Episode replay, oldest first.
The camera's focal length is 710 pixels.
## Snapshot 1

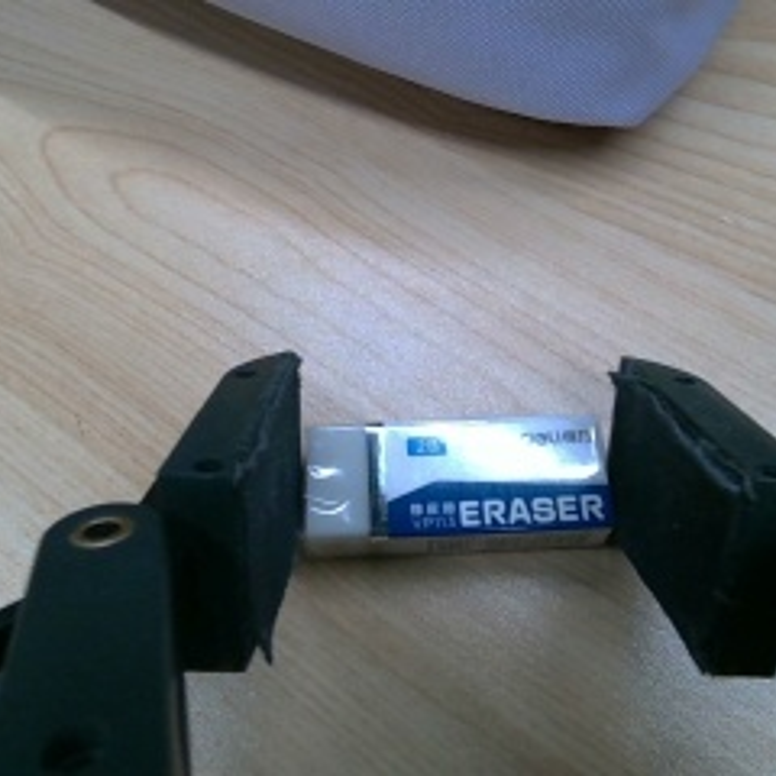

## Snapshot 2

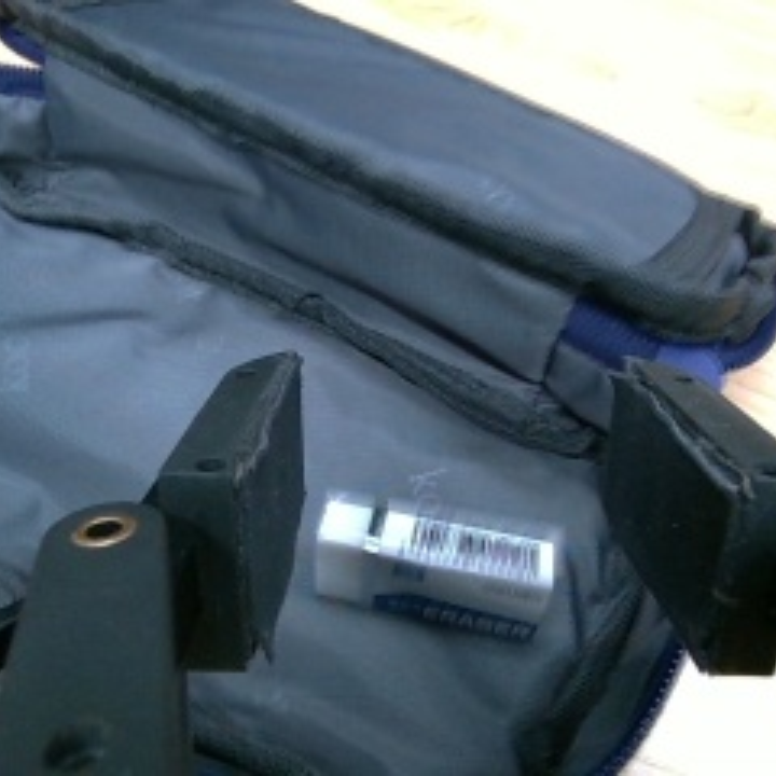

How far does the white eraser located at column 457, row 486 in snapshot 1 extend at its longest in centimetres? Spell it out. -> Four centimetres
